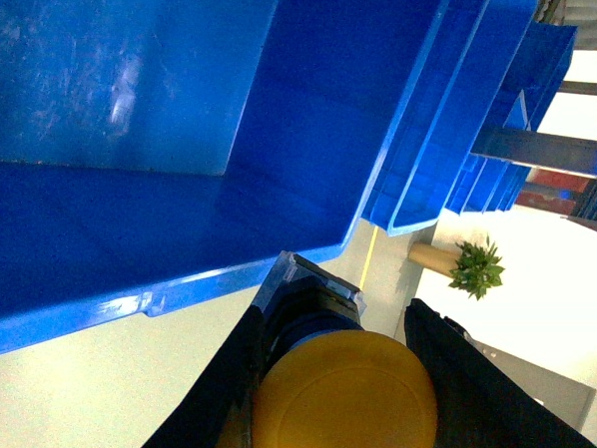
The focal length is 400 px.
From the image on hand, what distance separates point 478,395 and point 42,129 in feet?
1.111

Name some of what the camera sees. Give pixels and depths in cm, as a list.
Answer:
- yellow cap (346,402): 7.3 cm

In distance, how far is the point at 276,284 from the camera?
123 mm

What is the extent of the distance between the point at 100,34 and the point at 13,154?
4.48 inches

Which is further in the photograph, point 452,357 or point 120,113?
point 120,113

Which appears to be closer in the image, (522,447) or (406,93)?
(522,447)

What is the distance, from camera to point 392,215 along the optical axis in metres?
0.581

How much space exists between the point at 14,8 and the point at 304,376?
0.315m

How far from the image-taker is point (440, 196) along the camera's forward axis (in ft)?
2.792

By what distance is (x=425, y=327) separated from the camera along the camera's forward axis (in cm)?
8.6

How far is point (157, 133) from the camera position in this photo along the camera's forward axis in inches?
14.96

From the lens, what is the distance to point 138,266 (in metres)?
0.221

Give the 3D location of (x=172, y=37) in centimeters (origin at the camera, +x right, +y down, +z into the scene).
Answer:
(-11.5, -17.0, 35.9)

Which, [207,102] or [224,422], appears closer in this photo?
[224,422]

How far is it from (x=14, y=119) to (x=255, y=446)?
308 mm

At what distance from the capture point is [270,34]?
0.446 metres

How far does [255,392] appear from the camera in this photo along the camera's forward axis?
0.250ft

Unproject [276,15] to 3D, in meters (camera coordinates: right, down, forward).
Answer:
(-0.025, -0.232, 0.443)
